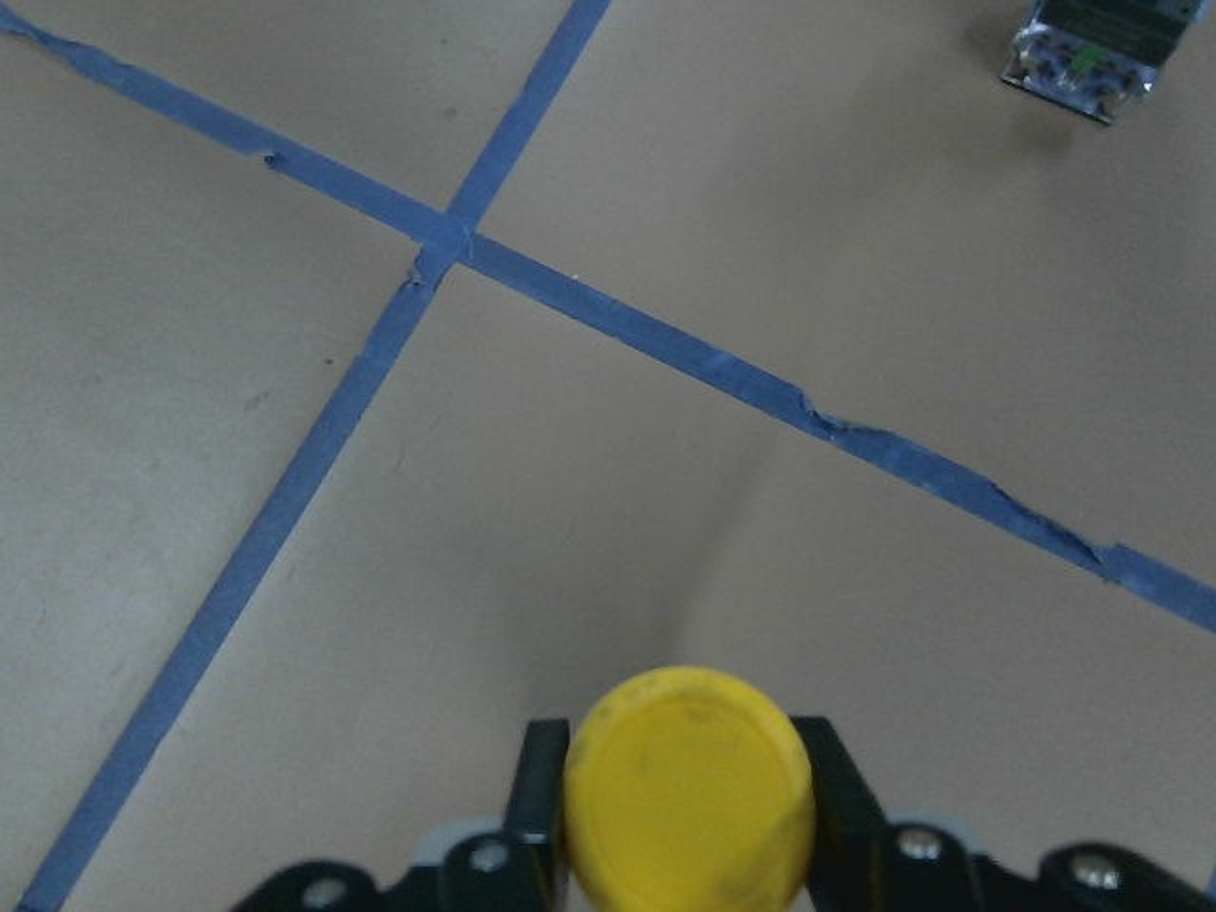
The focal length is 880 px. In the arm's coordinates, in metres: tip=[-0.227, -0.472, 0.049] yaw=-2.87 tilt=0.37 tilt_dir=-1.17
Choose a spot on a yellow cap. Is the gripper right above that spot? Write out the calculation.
Yellow cap: pixel (688, 783)
Spot straight below the gripper: (678, 780)
Gap right in the picture ≈ 0.001 m
Gap up in the picture ≈ 0.003 m
Picture right, in the arm's axes = (cos(yaw), sin(yaw)) = (cos(-2.87), sin(-2.87)) = (-0.963, -0.268)
Picture up, in the arm's axes = (-sin(yaw), cos(yaw)) = (0.268, -0.963)
Move = gap right × picture right + gap up × picture up = 0.001 × (-0.963, -0.268) + 0.003 × (0.268, -0.963) = (0.000, -0.003) m
Target = tip + move = (-0.227, -0.472) + (0.000, -0.003) = (-0.227, -0.475) m
Distance to move = √(0.000² + (-0.003)²) = 0.003 m
Lined up (within 0.02 m)? 0.003 < 0.02, so yes
